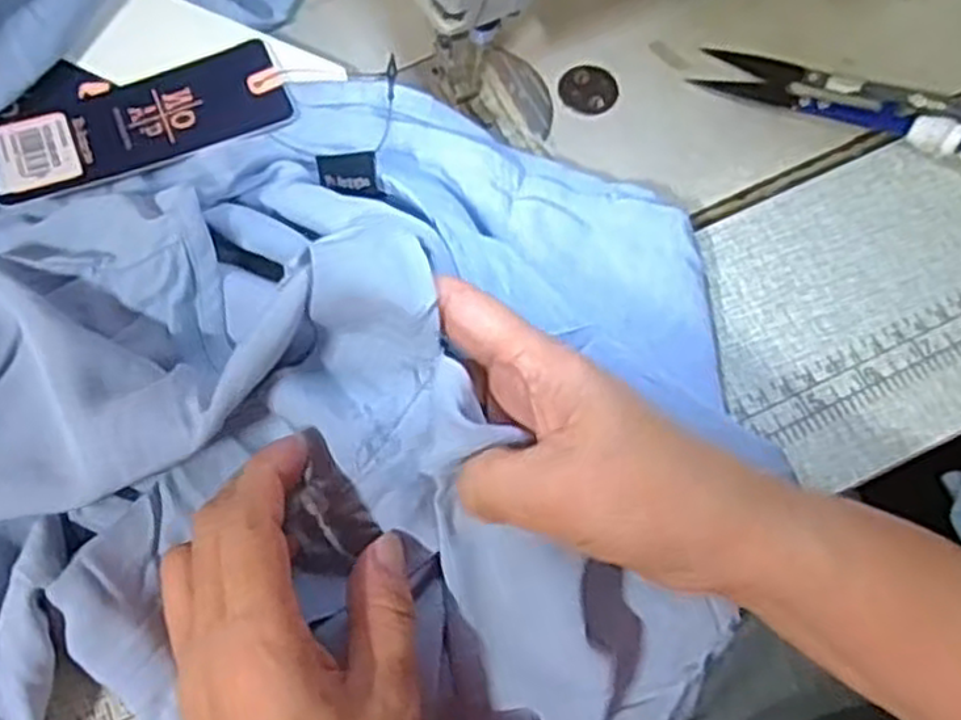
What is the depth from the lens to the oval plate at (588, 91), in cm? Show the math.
Edge pixels: (557, 89), (619, 89)
Real size across the line of sight ≈ 2.6 cm
Apparent size = 619 - 557 = 62 px
Focal length ≈ 900 px
Depth = focal length * real size / apparent size = 900 * 2.6 / 62 = 37.7 cm
